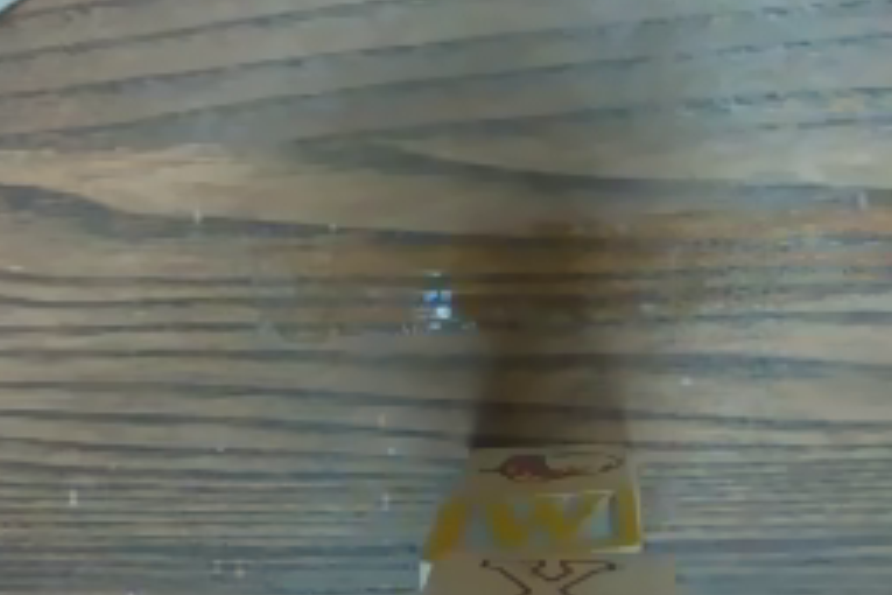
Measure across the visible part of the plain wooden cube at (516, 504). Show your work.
Physical size ≈ 3.0 cm
Edges: (438, 514), (636, 491)
Apparent size = √((636 - 438)² + (514 - 491)²) = 199 px
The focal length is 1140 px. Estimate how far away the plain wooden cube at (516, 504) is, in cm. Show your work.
Distance from the camera = focal length × physical size / apparent size = 1140 × 3.0 / 199 = 17.2 cm
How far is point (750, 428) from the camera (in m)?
0.206
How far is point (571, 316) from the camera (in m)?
0.203
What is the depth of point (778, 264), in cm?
20.0
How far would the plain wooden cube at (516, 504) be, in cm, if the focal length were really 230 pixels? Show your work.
Distance from the camera = focal length × physical size / apparent size = 230 × 3.0 / 199 = 3.5 cm
